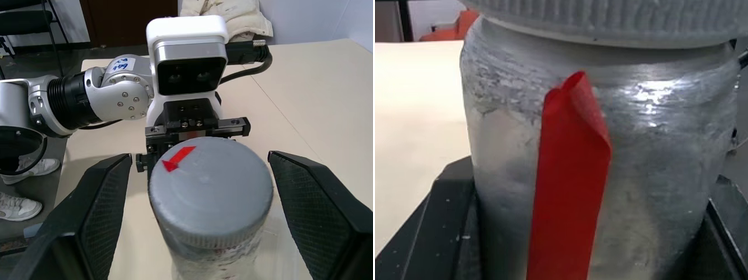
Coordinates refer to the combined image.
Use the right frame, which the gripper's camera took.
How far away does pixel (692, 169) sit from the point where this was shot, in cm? Close to 6.4 centimetres.
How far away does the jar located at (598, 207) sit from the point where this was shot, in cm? Close to 6.2 centimetres.
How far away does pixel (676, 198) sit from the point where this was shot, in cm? Close to 6.5 centimetres.
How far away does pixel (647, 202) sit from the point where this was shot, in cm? Close to 6.4 centimetres.
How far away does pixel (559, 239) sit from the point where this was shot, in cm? Close to 6.4 centimetres.
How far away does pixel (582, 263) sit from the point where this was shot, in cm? Close to 6.5 centimetres.
